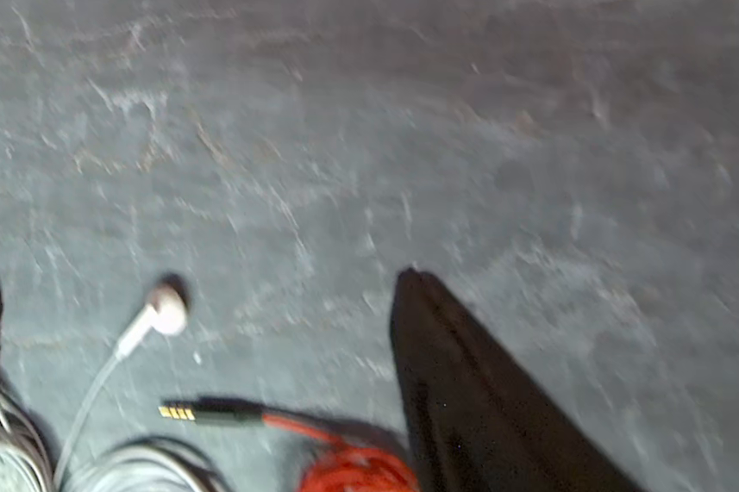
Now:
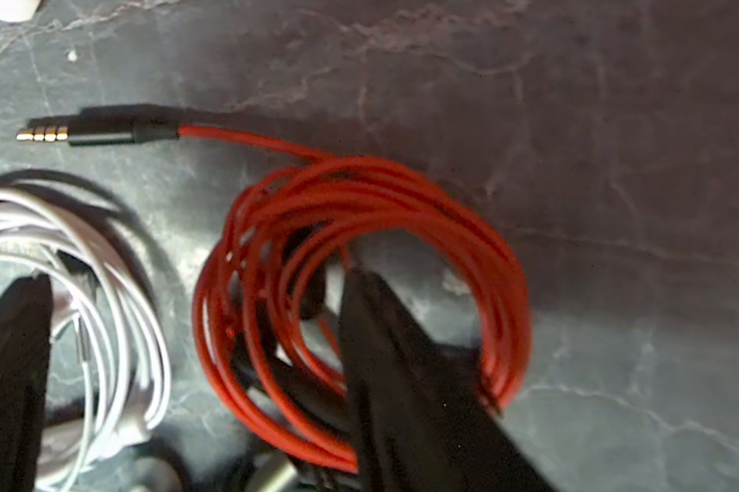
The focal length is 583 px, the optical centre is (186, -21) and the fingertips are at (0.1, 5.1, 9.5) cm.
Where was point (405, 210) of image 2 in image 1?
[397, 488]
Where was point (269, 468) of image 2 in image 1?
out of view
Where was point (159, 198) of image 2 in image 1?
[244, 465]
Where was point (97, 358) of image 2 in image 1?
out of view
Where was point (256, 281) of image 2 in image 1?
out of view
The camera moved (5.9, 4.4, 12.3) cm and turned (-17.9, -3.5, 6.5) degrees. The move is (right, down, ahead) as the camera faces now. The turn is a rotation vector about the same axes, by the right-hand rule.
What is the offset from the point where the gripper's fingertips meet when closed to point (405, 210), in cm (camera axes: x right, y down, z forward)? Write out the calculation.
Match in image 1: (397, 488)
Lens distortion: small, but non-square pixels can throw off triangulation
Depth by eye ≈ 11.2 cm
Right of the camera ≈ 4.2 cm
Down from the camera ≈ 4.2 cm
Offset = (right, down, depth) − fingertips = (4.2, 4.2, 11.2) − (0.1, 5.1, 9.5) = (4.1, -0.9, 1.7) cm
Between the fingers? no
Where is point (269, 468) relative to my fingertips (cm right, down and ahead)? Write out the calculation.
Match in image 1: out of view, so can't triangulate
Depth by eye ≈ 12.3 cm
Right of the camera ≈ 1.8 cm
Down from the camera ≈ 9.7 cm
Offset = (right, down, depth) − fingertips = (1.8, 9.7, 12.3) − (0.1, 5.1, 9.5) = (1.7, 4.6, 2.8) cm
Between the fingers? no
